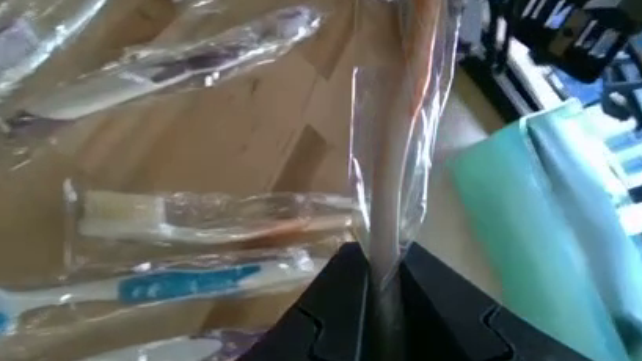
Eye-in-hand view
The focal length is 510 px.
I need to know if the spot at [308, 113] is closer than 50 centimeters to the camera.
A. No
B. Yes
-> B
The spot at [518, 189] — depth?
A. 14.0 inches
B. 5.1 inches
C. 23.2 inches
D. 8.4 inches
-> A
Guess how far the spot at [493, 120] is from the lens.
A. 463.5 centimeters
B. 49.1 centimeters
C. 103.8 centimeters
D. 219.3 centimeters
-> B
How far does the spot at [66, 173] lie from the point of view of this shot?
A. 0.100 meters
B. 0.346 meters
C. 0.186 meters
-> C
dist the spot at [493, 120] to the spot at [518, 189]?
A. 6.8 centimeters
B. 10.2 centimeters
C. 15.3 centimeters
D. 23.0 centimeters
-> C
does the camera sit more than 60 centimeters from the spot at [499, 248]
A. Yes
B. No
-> B
